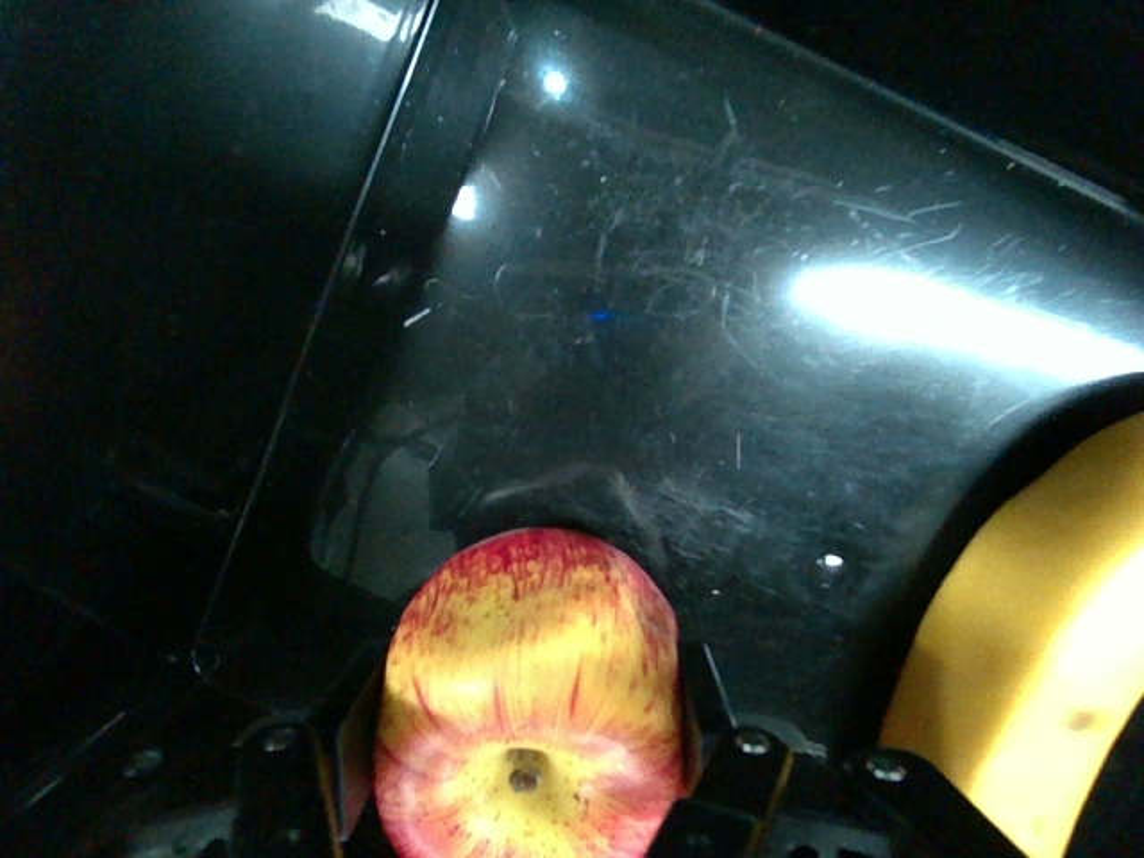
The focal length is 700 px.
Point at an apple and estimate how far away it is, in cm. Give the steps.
Pixel: (528, 626)
Endpoints: (383, 693), (681, 693)
Apparent size = 681 - 383 = 298 px
True size ~ 5.9 cm
Depth = focal length * true size / apparent size = 700 * 5.9 / 298 = 13.9 cm
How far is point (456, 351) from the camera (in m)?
0.18
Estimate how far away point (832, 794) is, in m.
0.11
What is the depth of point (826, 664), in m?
0.19
